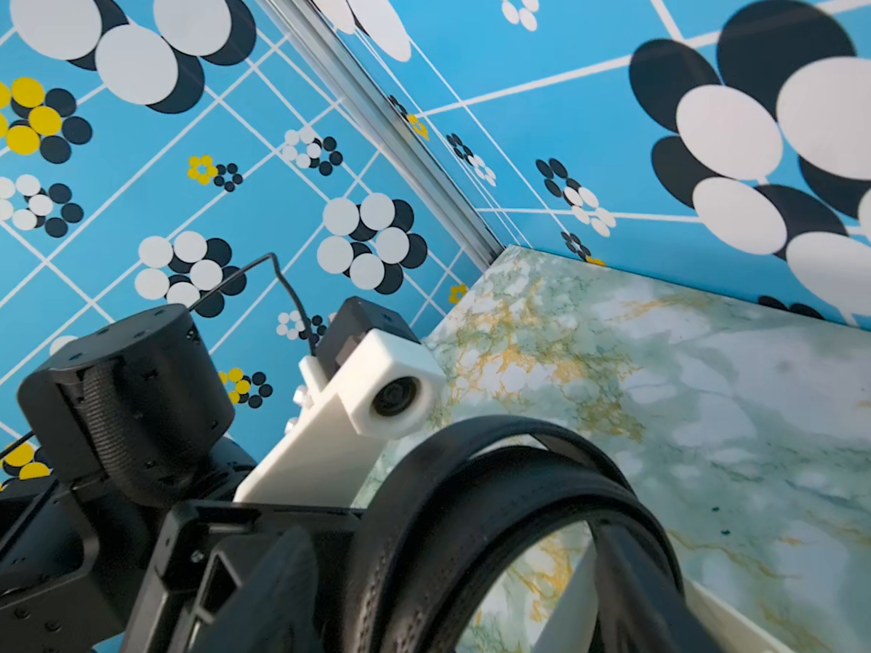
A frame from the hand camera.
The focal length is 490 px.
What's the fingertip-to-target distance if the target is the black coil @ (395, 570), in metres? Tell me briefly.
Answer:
Something like 0.036 m.
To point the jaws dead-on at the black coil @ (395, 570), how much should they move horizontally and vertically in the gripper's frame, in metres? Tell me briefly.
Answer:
Move 0.011 m left and 0.029 m down.
